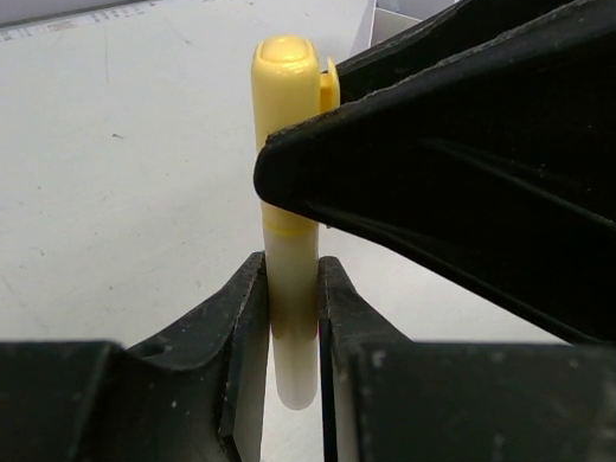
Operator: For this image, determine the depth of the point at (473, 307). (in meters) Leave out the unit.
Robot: 0.466
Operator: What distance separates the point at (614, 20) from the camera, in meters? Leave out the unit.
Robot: 0.065
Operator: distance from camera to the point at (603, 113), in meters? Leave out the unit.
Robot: 0.071
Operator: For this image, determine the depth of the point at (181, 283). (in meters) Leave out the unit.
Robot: 0.400
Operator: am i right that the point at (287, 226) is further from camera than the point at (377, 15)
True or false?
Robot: false
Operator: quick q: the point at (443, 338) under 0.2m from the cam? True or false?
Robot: false
